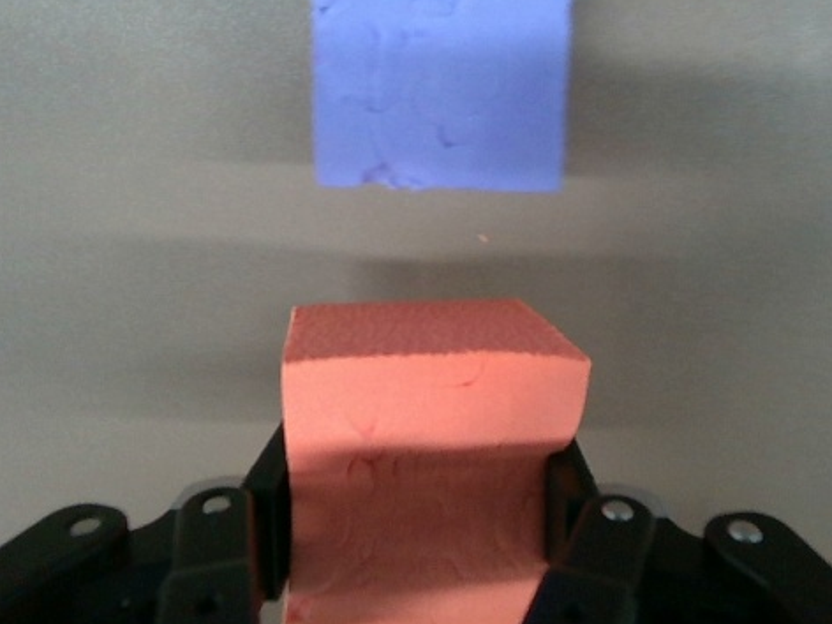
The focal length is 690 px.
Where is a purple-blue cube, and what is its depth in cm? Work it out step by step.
Pixel: (439, 37)
Opposite edges: (315, 62), (568, 69)
Apparent size = √((568 - 315)² + (69 - 62)²) = 253 px
Real size ≈ 6.1 cm
Distance from the camera = focal length × real size / apparent size = 690 × 6.1 / 253 = 16.6 cm
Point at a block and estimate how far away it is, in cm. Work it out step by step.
Pixel: (427, 409)
Opposite edges: (289, 464), (543, 464)
Apparent size = 543 - 289 = 254 px
Real size ≈ 5.0 cm
Distance from the camera = focal length × real size / apparent size = 690 × 5.0 / 254 = 13.6 cm
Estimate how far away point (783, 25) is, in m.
0.223
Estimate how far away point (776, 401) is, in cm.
25.6
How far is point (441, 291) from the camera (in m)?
0.239
